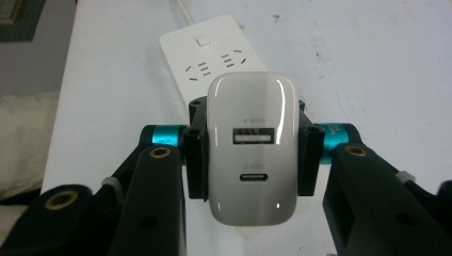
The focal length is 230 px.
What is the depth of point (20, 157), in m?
0.360
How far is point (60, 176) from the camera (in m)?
0.214
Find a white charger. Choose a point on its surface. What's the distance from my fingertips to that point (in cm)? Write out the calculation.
Where the fingertips would meet: at (244, 141), depth ≈ 11.2 cm
White charger: at (251, 155), depth ≈ 9.0 cm
Ahead = object depth - fingertip depth = 9.0 - 11.2 = -2.2 cm
Right of the fingertips ≈ 0.1 cm
Down from the fingertips ≈ 0.4 cm
Total distance = √(ahead² + right² + down²) = √((-2.2)² + 0.1² + 0.4²) = 2.2 cm
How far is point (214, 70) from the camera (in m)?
0.228
